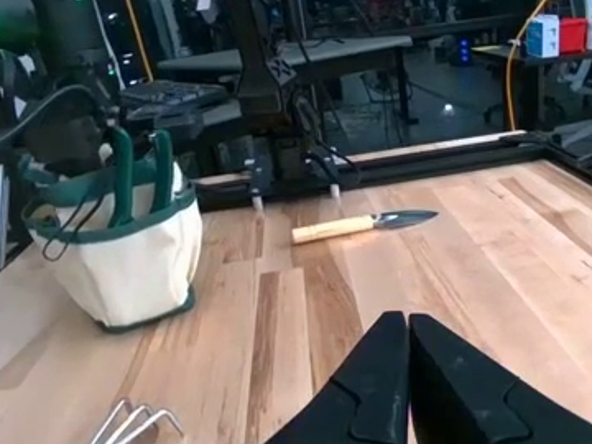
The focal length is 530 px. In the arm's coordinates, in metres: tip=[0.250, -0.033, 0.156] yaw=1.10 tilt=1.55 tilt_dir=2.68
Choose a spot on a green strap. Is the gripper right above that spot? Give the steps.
Green strap: at (120, 142)
Spot straight below the gripper: below the picture
Error right in the picture ~ -0.195 m
Error up in the picture ~ 0.306 m
Picture right, in the arm's axes = (cos(yaw), sin(yaw)) = (cos(1.10), sin(1.10)) = (0.454, 0.891)
Picture up, in the arm's axes = (-sin(yaw), cos(yaw)) = (-0.891, 0.454)
Move = error right * picture right + error up * picture up = -0.195 * (0.454, 0.891) + 0.306 * (-0.891, 0.454) = (-0.361, -0.035) m
New position = tip + move = (0.250, -0.033) + (-0.361, -0.035) = (-0.111, -0.068) m
Length of the move = sqrt((-0.361)**2 + (-0.035)**2) = 0.363 m
Lined up (within 0.02 m)? 0.363 >= 0.02, so no
